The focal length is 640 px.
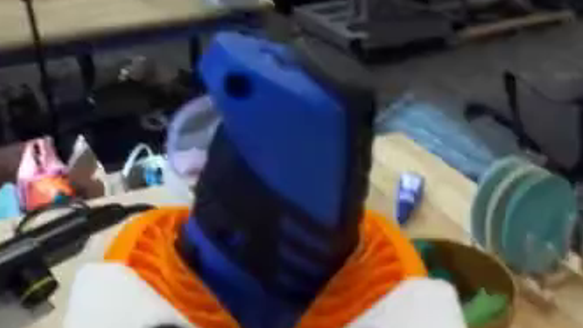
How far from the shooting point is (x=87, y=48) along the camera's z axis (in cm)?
191.7

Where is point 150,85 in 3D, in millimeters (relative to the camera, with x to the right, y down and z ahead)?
(-580, -322, 2614)

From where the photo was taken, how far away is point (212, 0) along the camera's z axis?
2159 mm

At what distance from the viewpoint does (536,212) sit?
72.7 cm

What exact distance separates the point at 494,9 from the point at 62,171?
409.4 centimetres

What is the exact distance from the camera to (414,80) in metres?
3.541

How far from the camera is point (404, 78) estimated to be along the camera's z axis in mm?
3569

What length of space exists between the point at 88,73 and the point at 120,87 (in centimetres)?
19.7

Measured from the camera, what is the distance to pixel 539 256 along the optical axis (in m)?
0.742

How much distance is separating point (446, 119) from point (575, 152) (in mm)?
1284

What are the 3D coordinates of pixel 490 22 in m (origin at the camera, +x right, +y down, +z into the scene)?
(1.290, -0.927, 4.293)

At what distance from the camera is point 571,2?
15.393 ft

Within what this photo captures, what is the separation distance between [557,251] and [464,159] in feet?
6.449

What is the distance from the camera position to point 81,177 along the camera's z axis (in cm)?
99.4

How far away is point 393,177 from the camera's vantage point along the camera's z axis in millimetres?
953

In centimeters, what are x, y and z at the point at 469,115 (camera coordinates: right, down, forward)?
(56.4, -15.5, 209.8)

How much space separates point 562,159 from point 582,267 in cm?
111.6

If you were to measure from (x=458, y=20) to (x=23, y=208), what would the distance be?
371.1cm
